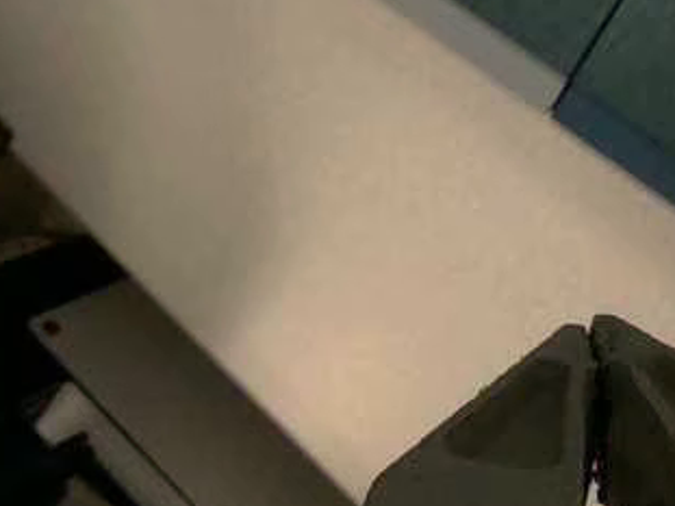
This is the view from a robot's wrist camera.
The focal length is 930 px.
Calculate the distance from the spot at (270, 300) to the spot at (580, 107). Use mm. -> 195mm
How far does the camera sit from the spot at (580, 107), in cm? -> 20.3cm
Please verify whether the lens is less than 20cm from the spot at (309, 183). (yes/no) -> No
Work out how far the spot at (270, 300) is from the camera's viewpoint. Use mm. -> 374mm
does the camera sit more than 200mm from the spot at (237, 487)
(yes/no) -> Yes
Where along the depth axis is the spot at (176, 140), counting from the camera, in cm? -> 37.6cm
